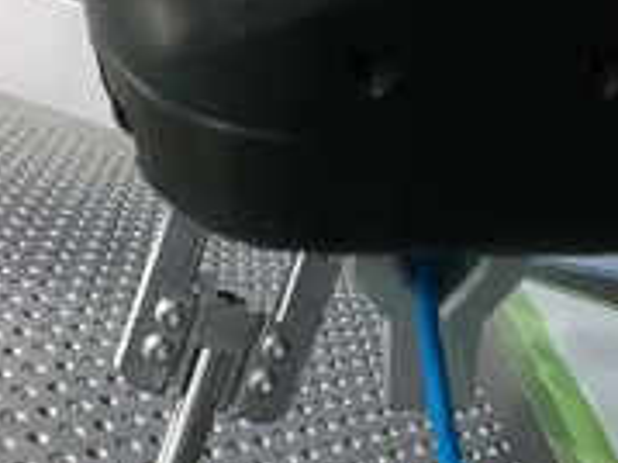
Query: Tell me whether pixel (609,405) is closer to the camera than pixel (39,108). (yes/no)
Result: yes
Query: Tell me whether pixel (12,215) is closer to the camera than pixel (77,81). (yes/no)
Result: yes
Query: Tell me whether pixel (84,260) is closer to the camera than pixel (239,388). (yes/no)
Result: no
